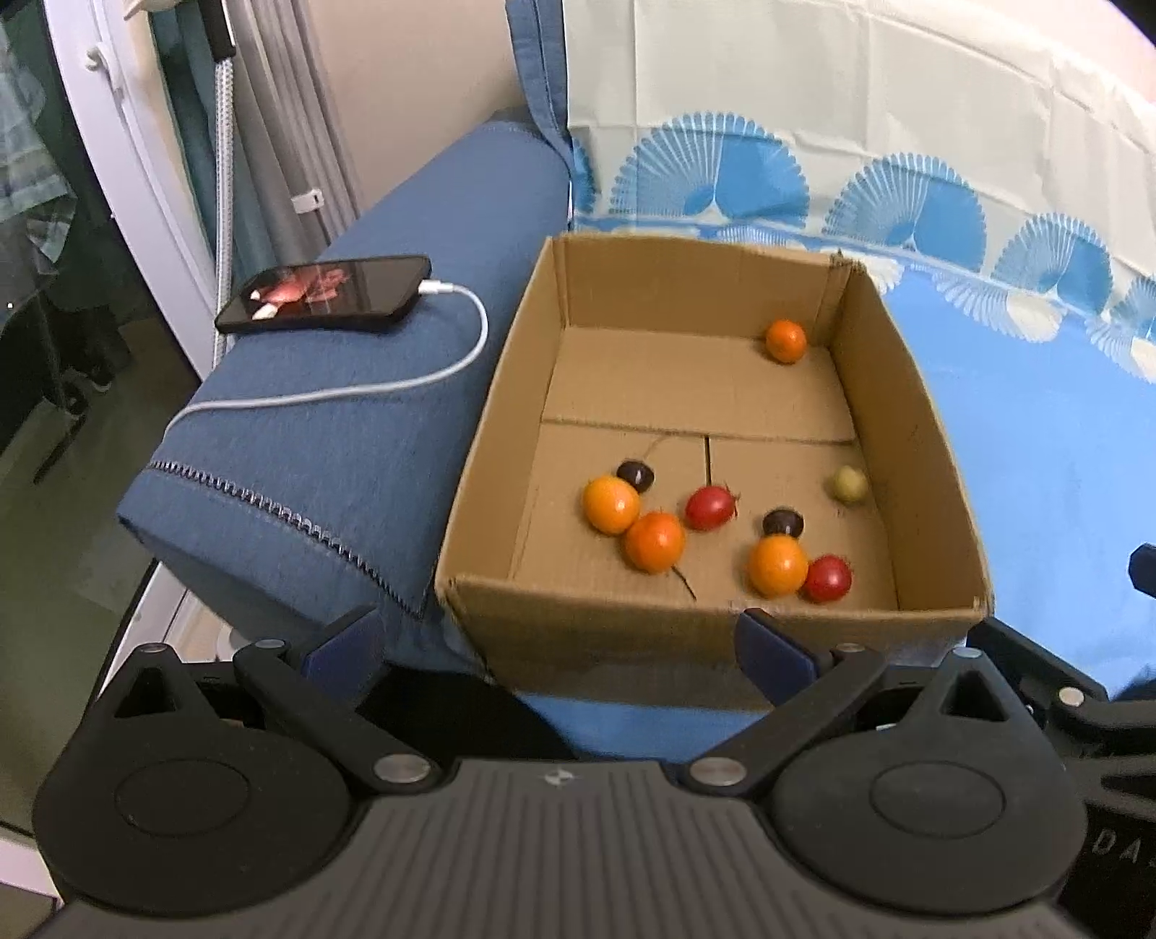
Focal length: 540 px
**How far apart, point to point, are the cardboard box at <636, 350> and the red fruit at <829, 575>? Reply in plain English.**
Roughly 10.8 inches in a straight line.

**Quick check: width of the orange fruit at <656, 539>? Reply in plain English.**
About 1.5 inches.

